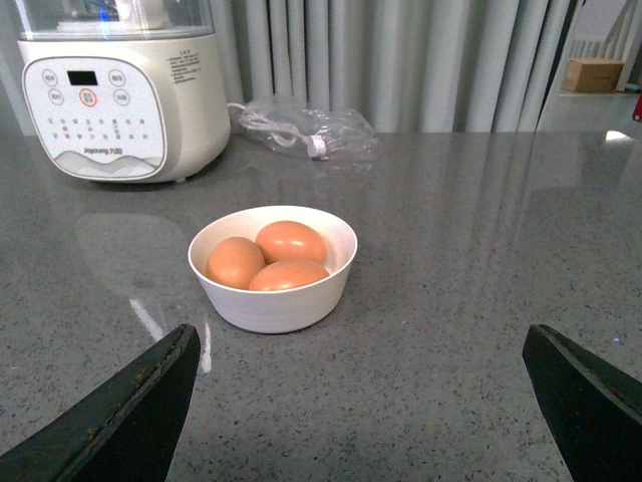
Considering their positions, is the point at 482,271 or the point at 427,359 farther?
the point at 482,271

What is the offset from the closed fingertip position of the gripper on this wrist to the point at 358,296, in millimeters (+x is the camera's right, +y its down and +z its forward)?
(21, 17, 209)

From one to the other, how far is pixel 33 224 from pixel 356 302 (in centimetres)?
36.2

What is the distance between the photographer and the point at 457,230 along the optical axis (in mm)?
400

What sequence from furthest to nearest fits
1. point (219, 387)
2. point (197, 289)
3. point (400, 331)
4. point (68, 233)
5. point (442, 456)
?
1. point (68, 233)
2. point (197, 289)
3. point (400, 331)
4. point (219, 387)
5. point (442, 456)

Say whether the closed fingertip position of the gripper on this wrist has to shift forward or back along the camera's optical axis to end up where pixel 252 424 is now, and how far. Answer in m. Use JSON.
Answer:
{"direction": "forward", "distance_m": 0.115}

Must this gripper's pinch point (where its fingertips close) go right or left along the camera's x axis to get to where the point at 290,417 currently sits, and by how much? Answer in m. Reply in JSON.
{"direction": "left", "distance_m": 0.025}

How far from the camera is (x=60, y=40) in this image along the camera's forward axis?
1.330 ft

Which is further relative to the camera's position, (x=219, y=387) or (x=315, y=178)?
(x=315, y=178)

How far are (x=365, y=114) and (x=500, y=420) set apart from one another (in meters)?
0.632

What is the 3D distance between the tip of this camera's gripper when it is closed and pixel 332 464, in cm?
12.8

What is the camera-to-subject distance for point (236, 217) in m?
0.322

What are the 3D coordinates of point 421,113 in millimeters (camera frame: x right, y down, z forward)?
(185, -245, 739)

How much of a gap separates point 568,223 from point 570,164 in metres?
0.208

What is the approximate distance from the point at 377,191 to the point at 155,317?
300 mm

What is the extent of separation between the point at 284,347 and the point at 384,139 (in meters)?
0.506

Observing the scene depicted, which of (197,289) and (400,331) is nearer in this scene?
(400,331)

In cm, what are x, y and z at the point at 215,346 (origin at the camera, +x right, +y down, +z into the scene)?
(-7.1, 6.7, 26.5)

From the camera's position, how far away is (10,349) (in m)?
0.265

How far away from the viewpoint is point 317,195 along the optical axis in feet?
1.575

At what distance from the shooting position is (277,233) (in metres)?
0.310

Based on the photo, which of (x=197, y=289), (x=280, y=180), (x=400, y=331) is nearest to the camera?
(x=400, y=331)

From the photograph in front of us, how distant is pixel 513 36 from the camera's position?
0.655 meters

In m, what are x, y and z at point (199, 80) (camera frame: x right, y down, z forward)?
(-0.145, -0.195, 0.469)

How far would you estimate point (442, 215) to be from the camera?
0.430 m

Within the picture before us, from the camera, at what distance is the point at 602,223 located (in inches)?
16.09

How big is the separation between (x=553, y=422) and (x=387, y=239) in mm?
301
